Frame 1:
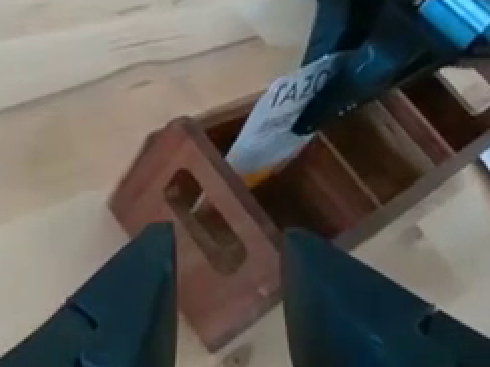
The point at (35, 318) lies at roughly 234 millimetres from the camera.
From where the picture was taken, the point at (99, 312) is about 74 millimetres away.
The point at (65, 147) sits 282 millimetres from the camera.
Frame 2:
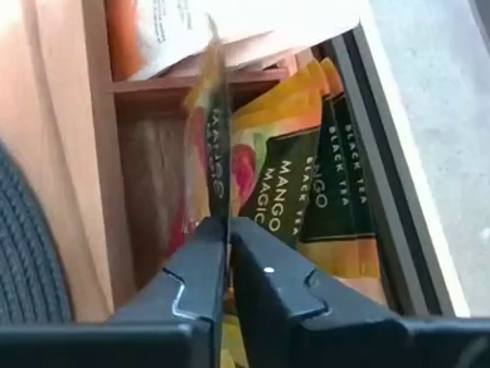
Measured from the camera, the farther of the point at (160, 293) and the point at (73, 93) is the point at (73, 93).
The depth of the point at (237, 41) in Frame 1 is 389 millimetres.
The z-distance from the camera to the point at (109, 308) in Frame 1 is 75 millimetres.
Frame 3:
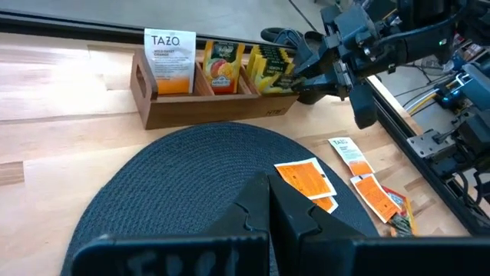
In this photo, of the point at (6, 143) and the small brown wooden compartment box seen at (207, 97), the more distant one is the small brown wooden compartment box seen at (207, 97).
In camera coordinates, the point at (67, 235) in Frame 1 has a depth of 259 millimetres.
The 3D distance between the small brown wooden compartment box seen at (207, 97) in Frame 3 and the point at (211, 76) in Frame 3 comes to 58 millimetres.
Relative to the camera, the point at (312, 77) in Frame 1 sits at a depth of 245 millimetres.
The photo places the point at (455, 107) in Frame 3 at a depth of 3360 millimetres.
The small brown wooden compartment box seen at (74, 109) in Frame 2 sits 183 millimetres from the camera.
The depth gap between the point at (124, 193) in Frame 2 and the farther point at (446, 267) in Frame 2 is 28 millimetres.
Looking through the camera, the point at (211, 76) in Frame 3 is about 363 millimetres away.
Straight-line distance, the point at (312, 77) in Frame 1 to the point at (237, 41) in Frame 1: 154 millimetres.
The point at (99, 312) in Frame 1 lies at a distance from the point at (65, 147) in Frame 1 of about 220 millimetres.
